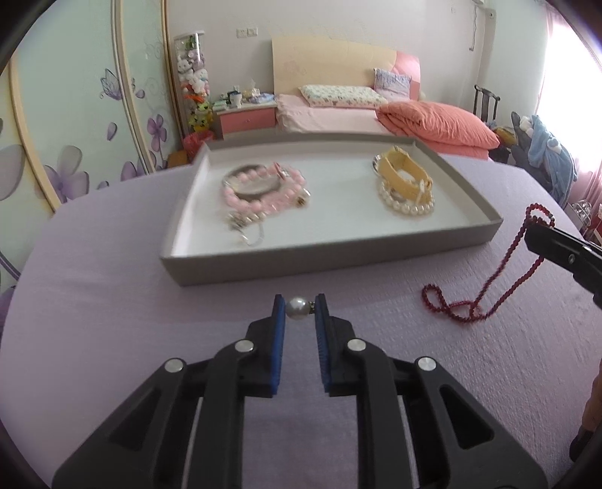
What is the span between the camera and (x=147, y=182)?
0.909 feet

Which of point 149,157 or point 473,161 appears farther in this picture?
point 149,157

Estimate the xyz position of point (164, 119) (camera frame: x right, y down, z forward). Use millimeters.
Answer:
(-1036, -962, 1350)

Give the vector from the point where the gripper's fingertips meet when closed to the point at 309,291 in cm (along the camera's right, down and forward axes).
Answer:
(0.7, -0.1, 3.7)

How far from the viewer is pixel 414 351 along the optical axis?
0.436 ft

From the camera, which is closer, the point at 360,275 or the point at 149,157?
the point at 360,275

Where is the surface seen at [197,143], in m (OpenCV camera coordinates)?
(-0.774, -0.770, 1.513)

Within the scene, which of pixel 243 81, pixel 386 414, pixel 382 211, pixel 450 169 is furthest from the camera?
pixel 243 81

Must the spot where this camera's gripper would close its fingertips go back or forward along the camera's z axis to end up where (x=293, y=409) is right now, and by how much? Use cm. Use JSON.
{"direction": "back", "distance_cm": 2.0}

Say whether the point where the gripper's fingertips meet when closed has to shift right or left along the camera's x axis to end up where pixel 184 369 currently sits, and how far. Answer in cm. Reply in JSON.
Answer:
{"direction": "left", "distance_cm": 3.9}

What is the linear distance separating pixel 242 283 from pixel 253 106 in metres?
1.76

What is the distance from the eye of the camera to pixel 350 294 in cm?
16.6

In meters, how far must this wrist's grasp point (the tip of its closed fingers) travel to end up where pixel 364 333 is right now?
0.05

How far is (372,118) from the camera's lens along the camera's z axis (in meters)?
1.36

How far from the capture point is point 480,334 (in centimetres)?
13.5

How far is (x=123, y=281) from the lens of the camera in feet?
0.54

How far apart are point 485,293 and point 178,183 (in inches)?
14.69

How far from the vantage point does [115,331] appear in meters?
0.13

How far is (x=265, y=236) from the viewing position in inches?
7.96

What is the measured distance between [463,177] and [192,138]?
187.3cm

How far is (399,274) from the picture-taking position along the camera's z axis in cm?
17.7

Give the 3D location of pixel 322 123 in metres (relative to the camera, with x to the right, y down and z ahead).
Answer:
(0.137, -0.731, 1.243)

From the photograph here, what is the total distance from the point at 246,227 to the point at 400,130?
1.33 m

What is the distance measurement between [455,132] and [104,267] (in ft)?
4.75

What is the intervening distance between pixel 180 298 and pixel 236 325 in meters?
0.05

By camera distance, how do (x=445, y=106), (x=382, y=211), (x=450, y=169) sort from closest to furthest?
(x=382, y=211)
(x=450, y=169)
(x=445, y=106)

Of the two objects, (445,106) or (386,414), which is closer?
(386,414)
